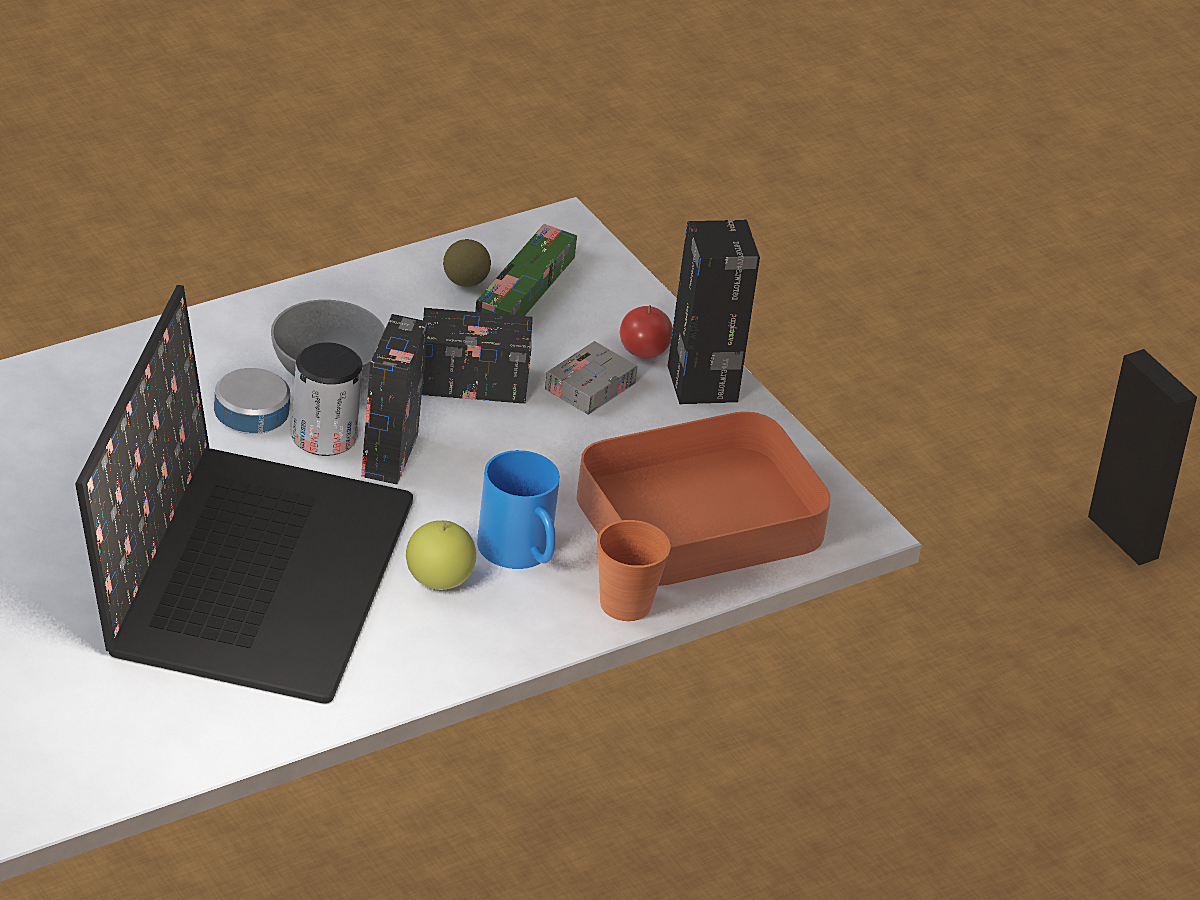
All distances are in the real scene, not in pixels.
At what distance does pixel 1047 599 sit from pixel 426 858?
1.075 meters

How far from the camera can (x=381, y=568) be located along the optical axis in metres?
4.515

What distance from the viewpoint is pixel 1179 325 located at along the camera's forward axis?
6.562 meters

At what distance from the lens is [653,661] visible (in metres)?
5.815

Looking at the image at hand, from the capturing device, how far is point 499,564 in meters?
4.555

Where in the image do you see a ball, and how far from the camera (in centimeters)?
[467, 263], 491.1 centimeters

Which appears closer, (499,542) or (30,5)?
(499,542)

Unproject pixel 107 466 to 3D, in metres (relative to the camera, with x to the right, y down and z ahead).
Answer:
(-0.510, 0.017, 4.311)

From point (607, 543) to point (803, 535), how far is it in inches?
9.46

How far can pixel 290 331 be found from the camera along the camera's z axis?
15.755 feet

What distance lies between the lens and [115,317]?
20.695 ft

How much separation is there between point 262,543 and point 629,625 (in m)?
0.409

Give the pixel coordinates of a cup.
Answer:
(630, 567)

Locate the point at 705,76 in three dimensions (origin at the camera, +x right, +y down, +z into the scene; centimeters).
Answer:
(17.7, -62.6, 698.5)

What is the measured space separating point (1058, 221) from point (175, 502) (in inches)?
100.65

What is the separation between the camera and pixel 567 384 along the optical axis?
4.779 metres

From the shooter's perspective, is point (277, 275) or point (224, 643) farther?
point (277, 275)

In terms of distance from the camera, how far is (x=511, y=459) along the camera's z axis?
179.46 inches

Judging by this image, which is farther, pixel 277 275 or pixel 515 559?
pixel 277 275
